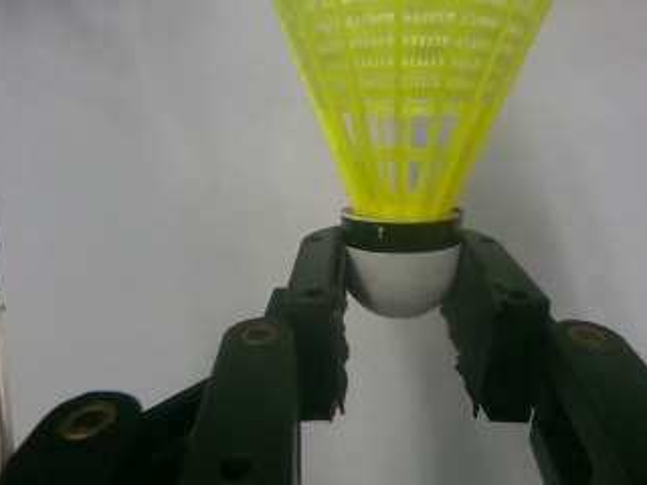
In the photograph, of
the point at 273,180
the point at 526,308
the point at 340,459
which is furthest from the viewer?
the point at 273,180

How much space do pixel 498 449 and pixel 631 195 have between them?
0.467 ft

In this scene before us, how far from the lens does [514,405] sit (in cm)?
7.3

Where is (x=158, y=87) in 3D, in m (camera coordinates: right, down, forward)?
(-0.083, -0.079, 0.228)

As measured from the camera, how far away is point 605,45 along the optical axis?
22.4 centimetres

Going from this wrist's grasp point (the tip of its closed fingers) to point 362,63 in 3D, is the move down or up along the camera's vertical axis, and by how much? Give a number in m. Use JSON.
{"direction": "up", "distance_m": 0.032}

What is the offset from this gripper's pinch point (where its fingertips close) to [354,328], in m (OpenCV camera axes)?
(-0.001, 0.034, 0.095)

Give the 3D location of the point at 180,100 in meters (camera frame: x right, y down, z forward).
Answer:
(-0.072, -0.072, 0.227)

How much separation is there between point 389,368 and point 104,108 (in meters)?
0.191

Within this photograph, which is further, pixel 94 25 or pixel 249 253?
pixel 94 25

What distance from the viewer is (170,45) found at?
0.760 ft

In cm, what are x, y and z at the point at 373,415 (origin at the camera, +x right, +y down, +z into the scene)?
(2.3, 7.9, 20.0)

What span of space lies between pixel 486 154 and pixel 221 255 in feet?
0.461

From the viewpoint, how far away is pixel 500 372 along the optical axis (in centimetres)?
7.2

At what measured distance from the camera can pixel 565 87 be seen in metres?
0.221

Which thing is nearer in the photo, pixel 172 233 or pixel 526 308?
pixel 526 308

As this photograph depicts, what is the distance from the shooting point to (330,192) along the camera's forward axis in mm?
217

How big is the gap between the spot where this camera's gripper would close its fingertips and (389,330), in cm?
10.2

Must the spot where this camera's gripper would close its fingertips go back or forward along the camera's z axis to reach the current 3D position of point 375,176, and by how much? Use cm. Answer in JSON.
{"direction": "back", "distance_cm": 3.9}

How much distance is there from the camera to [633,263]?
8.11 inches

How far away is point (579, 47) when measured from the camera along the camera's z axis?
0.737 ft

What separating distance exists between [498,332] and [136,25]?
24.3cm

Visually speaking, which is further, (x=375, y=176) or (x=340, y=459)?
(x=340, y=459)

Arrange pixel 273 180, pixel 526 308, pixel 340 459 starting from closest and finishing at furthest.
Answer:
pixel 526 308 < pixel 340 459 < pixel 273 180

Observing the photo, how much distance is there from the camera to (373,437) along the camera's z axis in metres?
0.199

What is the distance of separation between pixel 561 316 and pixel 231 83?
0.657ft
